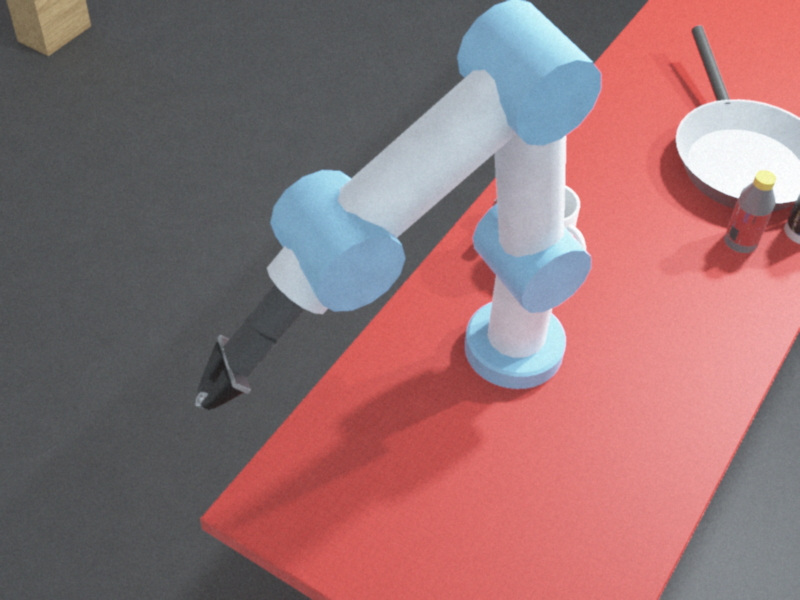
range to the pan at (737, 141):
181 centimeters.
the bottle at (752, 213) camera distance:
159 centimeters.
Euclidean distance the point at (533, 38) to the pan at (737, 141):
84 centimeters.
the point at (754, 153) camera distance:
179 centimeters.
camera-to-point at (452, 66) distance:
305 centimeters.
